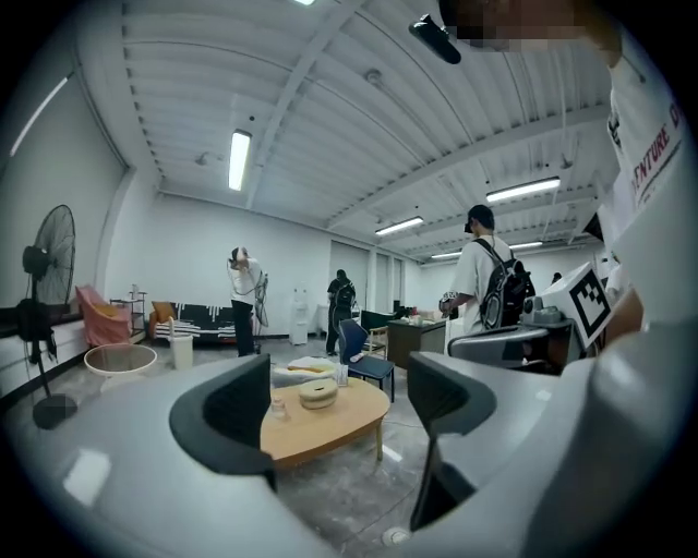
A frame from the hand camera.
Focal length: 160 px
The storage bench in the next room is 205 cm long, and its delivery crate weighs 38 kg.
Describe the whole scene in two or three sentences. This is a fisheye view of a large room with white walls, a ribbed ceiling and strip lights, where several people are standing, some wearing backpacks. Furniture including a low table, a sofa and some chairs is spread around the floor. The parts of a gripper frame the lower part of the view.
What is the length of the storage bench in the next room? 205 cm
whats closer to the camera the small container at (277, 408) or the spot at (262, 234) The small container at (277, 408).
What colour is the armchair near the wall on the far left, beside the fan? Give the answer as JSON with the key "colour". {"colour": "pink"}
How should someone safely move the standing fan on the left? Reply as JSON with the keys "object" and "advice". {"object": "standing fan", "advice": "Switch it off and unplug it, then hold it by the pole and keep it upright, with fingers clear of the blades."}
